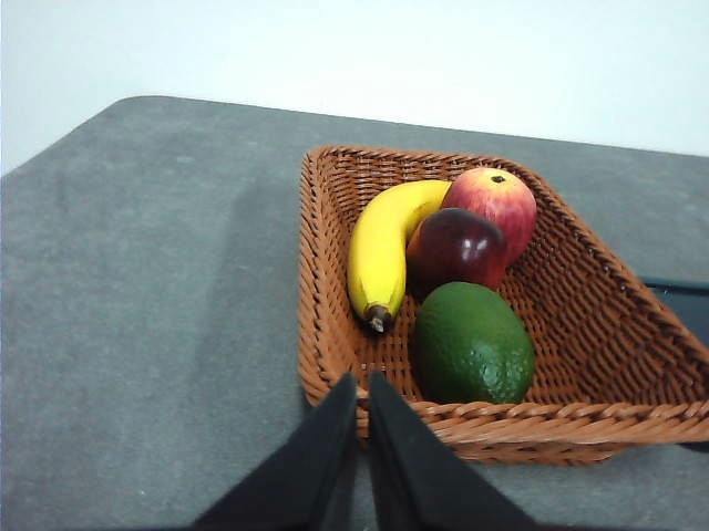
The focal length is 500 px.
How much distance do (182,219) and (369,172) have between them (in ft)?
0.509

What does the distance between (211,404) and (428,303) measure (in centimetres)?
12.4

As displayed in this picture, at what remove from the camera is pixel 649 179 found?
0.624m

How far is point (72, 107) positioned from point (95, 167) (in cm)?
26.8

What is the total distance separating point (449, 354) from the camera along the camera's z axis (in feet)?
0.800

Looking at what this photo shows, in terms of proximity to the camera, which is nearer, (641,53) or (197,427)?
(197,427)

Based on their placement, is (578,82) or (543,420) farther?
(578,82)

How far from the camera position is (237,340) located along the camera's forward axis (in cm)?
29.5

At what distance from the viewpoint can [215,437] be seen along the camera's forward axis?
0.782ft

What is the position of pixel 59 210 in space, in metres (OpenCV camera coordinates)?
(-0.235, -0.043, 0.392)

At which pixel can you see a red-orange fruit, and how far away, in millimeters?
(495, 199), 333 millimeters

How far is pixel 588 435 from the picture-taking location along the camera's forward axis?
196 millimetres

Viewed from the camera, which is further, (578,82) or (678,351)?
(578,82)

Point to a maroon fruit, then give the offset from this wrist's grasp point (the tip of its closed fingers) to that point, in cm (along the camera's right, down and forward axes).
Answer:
(456,249), offset (5.5, -3.9, 17.5)

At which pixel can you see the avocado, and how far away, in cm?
(475, 344), 24.0 cm

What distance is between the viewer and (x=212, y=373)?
0.271 metres

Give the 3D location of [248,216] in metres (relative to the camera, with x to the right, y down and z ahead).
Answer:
(-0.096, -0.042, 0.422)

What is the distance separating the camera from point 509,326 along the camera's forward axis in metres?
0.249

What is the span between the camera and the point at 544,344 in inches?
12.29

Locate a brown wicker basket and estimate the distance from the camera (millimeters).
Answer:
[334, 366], 209 millimeters

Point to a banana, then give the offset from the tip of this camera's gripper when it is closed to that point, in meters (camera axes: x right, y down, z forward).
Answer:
(382, 247), offset (0.011, -0.041, 0.188)

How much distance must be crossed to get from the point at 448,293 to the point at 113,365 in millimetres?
182
